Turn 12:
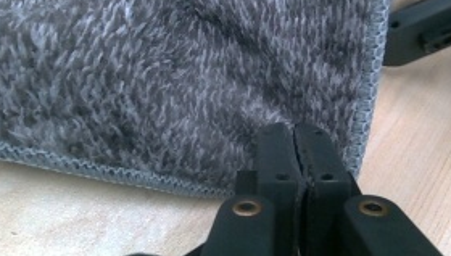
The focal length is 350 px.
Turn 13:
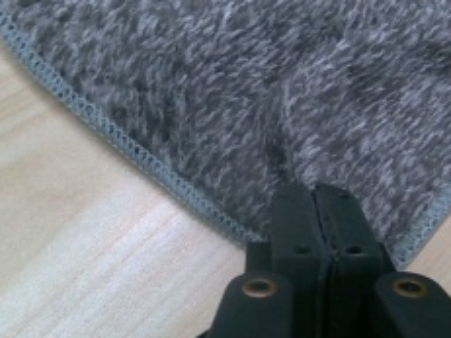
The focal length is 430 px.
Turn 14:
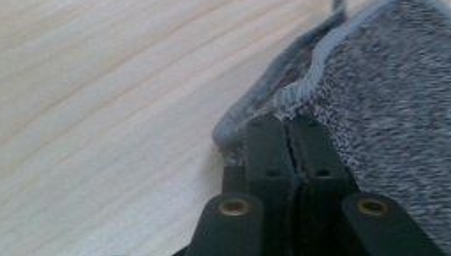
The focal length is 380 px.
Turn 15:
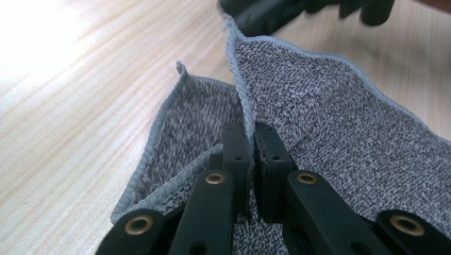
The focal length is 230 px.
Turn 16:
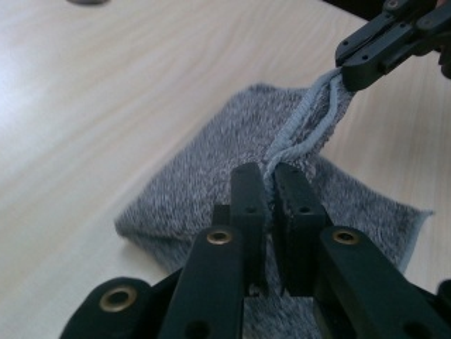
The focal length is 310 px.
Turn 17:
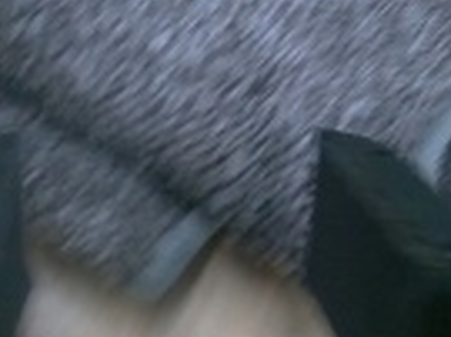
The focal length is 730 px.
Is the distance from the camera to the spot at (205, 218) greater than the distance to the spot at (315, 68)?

Nope.

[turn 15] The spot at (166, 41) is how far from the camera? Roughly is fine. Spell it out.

Eighteen centimetres.

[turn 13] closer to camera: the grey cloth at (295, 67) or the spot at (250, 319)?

The spot at (250, 319).

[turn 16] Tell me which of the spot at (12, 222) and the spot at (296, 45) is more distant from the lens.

The spot at (296, 45).

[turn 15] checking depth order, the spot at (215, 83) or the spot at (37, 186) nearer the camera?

The spot at (37, 186).

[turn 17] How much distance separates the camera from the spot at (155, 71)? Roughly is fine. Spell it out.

Twelve centimetres.

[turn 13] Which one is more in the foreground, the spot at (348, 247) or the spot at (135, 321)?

The spot at (348, 247).

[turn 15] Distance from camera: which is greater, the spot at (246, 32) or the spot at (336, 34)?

The spot at (336, 34).

